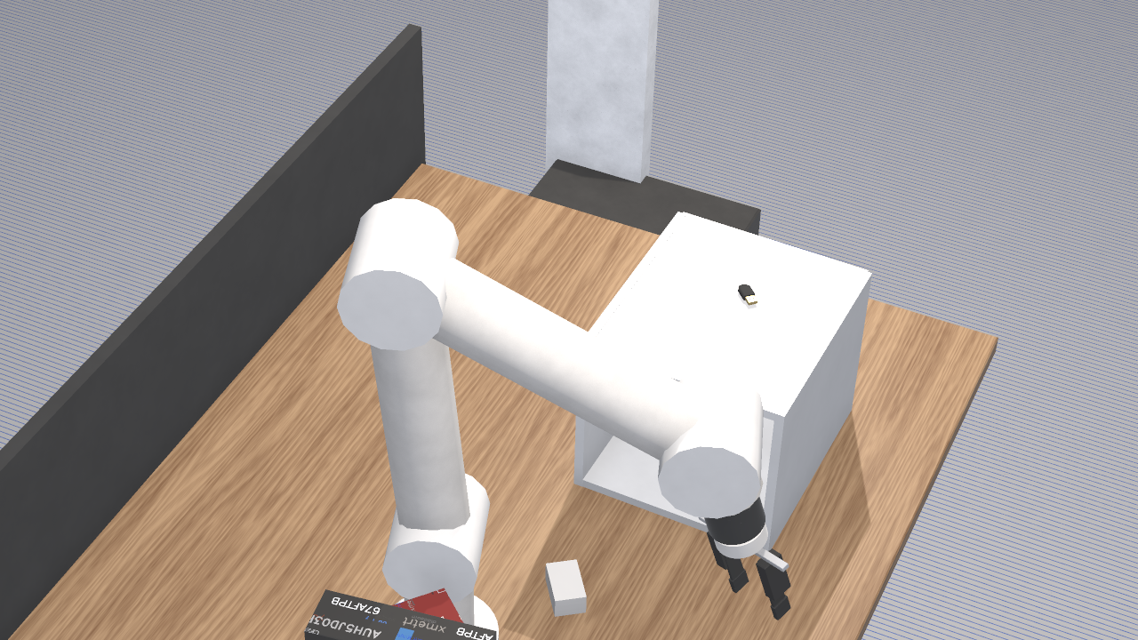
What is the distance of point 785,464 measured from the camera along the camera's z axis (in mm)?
2525

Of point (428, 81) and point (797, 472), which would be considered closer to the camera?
point (797, 472)

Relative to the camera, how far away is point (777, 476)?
8.223 feet

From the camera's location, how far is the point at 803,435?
2.57 meters

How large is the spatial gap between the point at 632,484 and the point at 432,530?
448mm

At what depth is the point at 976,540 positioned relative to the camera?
3893 millimetres

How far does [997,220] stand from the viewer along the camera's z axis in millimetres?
4617

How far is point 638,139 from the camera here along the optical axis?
3.63 metres

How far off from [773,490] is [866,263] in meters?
2.04

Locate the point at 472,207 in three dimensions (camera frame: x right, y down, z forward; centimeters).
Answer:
(-14.3, -16.7, 310.8)

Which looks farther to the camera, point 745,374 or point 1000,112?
point 1000,112

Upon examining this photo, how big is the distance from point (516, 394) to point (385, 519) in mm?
283

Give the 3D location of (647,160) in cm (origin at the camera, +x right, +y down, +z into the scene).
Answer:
(13.8, -28.0, 368.7)

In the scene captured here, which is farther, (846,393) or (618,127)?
(618,127)

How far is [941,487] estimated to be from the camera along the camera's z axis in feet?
13.10

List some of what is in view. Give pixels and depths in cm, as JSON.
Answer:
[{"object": "plug", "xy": [747, 294], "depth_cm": 259.2}]

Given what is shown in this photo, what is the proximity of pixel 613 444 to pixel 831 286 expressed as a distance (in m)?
0.35

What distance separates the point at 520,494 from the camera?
266.6 centimetres
